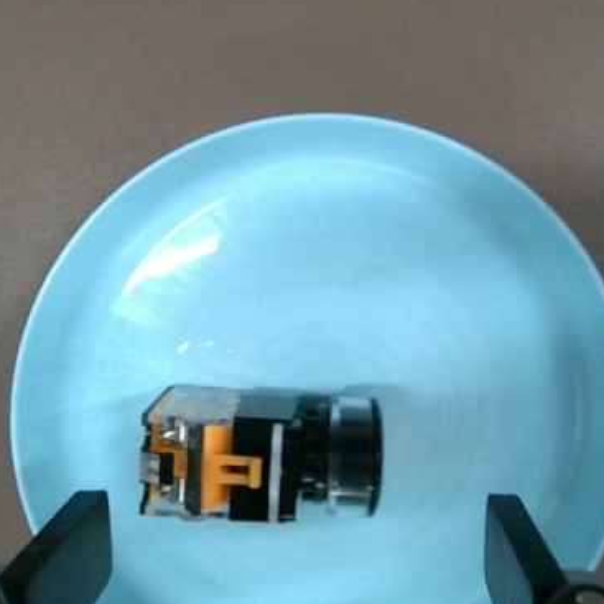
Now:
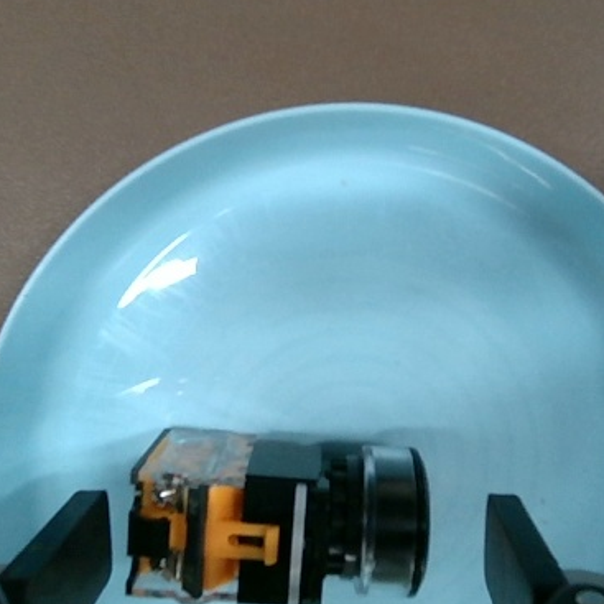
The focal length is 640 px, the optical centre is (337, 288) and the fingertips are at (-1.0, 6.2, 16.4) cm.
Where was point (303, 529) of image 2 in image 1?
[280, 459]
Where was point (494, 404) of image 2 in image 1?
[445, 363]
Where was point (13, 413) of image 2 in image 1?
[44, 374]
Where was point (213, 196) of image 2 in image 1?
[205, 192]
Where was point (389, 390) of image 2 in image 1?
[356, 352]
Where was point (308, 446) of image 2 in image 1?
[288, 398]
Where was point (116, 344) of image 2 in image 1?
[127, 317]
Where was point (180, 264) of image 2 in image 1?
[179, 249]
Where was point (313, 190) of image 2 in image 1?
[289, 185]
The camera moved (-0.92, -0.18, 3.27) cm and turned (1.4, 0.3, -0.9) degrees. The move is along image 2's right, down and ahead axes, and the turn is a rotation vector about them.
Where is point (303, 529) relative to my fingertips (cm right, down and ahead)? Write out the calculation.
In image 1: (280, 459)
Lens distortion: small
With the camera's turn undone = (280, 459) rotated by (-1.4, -0.3, 0.9) degrees = (273, 475)
Disparity in y = 475 - 529 = -54 px
Pixels from centre = 475 - 288 = 187 px
Depth = (focal length * move down - pixels from centre * move ahead) / disparity = (640 * (-0.18) - 187 * 3.27) / (-54) = (-115.2 - 611.49) / (-54) = -726.69 / (-54) = 13.5 cm
Right of the camera = (x - centre x) * depth / focal length = (303 - 337) * 13.5 / 640 = -0.7 cm
Down from the camera = (y - centre y) * depth / focal length = (529 - 288) * 13.5 / 640 = 5.1 cm
From the fingertips = (right, down, depth) - fingertips = (-0.7, 5.1, 13.5) - (-1.0, 6.2, 16.4) = (0.3, -1.1, -2.9) cm
Between the fingers? maybe
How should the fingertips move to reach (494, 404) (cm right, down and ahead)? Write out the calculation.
In image 1: (445, 363)
Lens distortion: small
With the camera's turn undone = (445, 363) rotated by (-1.4, -0.3, 0.9) degrees = (441, 380)
Disparity in x = 441 - 494 = -53 px
Pixels from centre = 441 - 337 = 104 px
Depth = (focal length * move right - pixels from centre * move ahead) / disparity = (640 * (-0.92) - 104 * 3.27) / (-53) = (-588.8 - 340.08) / (-53) = -928.88 / (-53) = 17.5 cm
Right of the camera = (x - centre x) * depth / focal length = (494 - 337) * 17.5 / 640 = 4.3 cm
Down from the camera = (y - centre y) * depth / focal length = (404 - 288) * 17.5 / 640 = 3.2 cm
From the fingertips = (right, down, depth) - fingertips = (4.3, 3.2, 17.5) - (-1.0, 6.2, 16.4) = (5.3, -3.0, 1.1) cm
Between the fingers? no
